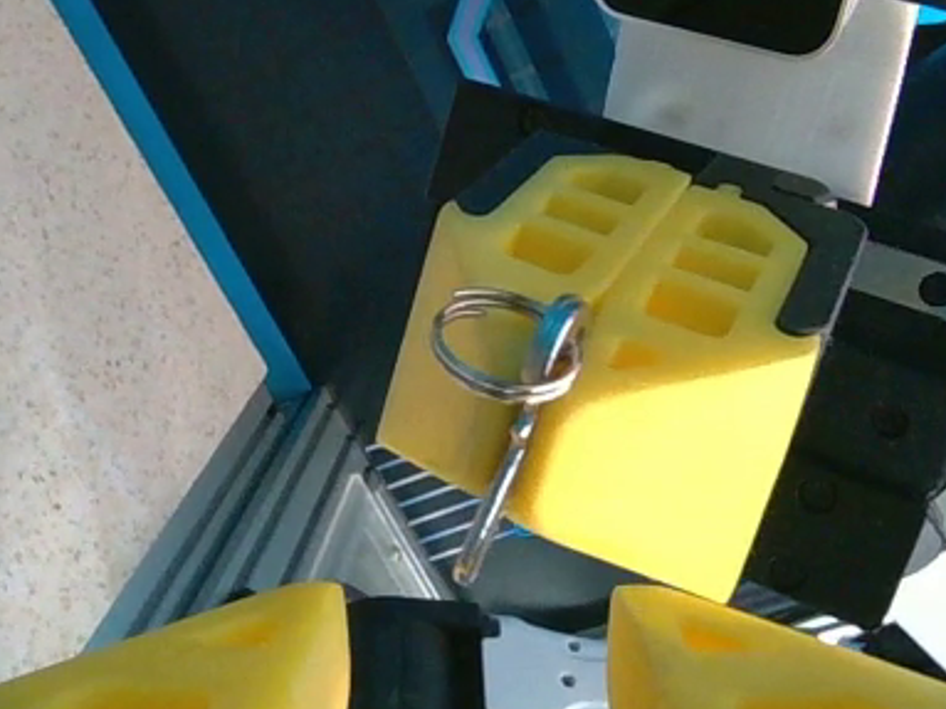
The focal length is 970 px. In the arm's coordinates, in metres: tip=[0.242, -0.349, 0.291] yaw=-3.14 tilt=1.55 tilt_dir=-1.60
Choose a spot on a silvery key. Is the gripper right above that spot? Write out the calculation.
Silvery key: at (507, 460)
Going straight down, the gripper lands: left of the image
Error right in the image ~ -0.010 m, ignoring height (the point only appears right of the landing spot because of the viewpoint)
Error up in the image ~ 0.010 m
Image right, in the arm's axes = (cos(yaw), sin(yaw)) = (cos(-3.14), sin(-3.14)) = (-1.000, -0.002)
Image up, in the arm's axes = (-sin(yaw), cos(yaw)) = (0.002, -1.000)
Move = error right * image right + error up * image up = -0.010 * (-1.000, -0.002) + 0.010 * (0.002, -1.000) = (0.010, -0.010) m
Target = tip + move = (0.242, -0.349) + (0.010, -0.010) = (0.252, -0.359) m
Length of the move = sqrt(0.010**2 + (-0.010)**2) = 0.014 m
Lined up (within 0.02 m)? 0.014 < 0.02, so yes
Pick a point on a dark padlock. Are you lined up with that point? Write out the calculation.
Dark padlock: at (408, 697)
Going straight down, the gripper lands: left of the image
Error right in the image ~ 0.216 m
Error up in the image ~ 0.188 m
Image right, in the arm's axes = (cos(yaw), sin(yaw)) = (cos(-3.14), sin(-3.14)) = (-1.000, -0.002)
Image up, in the arm's axes = (-sin(yaw), cos(yaw)) = (0.002, -1.000)
Move = error right * image right + error up * image up = 0.216 * (-1.000, -0.002) + 0.188 * (0.002, -1.000) = (-0.216, -0.188) m
Target = tip + move = (0.242, -0.349) + (-0.216, -0.188) = (0.026, -0.537) m
Length of the move = sqrt((-0.216)**2 + (-0.188)**2) = 0.286 m
Lined up (within 0.02 m)? 0.286 >= 0.02, so no
